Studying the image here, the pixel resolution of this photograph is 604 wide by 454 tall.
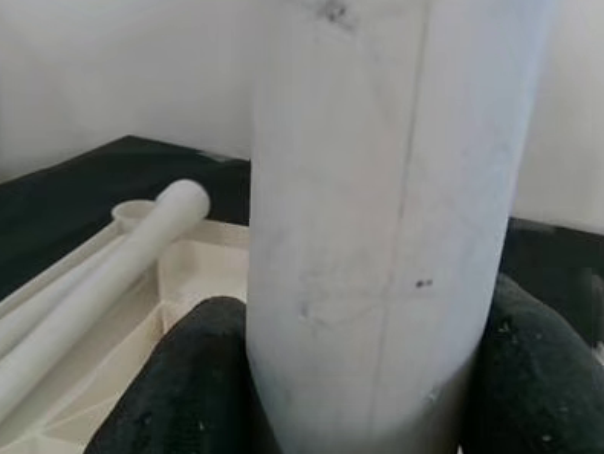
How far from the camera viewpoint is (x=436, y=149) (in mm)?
60

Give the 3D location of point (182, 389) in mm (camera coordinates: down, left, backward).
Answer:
(18, 13, -68)

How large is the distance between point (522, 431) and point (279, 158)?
0.038 m

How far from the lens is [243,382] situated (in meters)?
0.077

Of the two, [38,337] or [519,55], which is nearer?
[519,55]

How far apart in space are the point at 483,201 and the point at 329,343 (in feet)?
0.073

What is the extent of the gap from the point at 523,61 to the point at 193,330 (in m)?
0.049

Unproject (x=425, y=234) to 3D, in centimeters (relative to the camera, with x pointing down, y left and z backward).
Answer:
(0.1, -1.3, -6.3)

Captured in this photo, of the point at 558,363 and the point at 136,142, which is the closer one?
the point at 558,363

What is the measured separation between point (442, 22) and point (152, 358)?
51 mm

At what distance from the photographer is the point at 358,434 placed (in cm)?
7.1

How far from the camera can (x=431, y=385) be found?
70 millimetres

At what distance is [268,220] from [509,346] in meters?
0.032

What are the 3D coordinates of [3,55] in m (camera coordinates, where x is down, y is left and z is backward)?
(-0.264, 0.459, -0.960)

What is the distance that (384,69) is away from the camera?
0.193ft

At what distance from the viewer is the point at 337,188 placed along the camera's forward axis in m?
0.062

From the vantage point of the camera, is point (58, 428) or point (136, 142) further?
point (136, 142)

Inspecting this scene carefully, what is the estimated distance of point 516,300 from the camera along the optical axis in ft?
0.256

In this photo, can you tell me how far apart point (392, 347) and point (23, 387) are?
0.403 m

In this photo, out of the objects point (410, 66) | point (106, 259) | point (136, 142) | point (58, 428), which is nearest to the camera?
point (410, 66)

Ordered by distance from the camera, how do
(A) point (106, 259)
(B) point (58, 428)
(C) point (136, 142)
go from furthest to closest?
(C) point (136, 142)
(A) point (106, 259)
(B) point (58, 428)

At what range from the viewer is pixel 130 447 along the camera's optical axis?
6.2 cm

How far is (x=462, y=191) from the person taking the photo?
2.46 inches
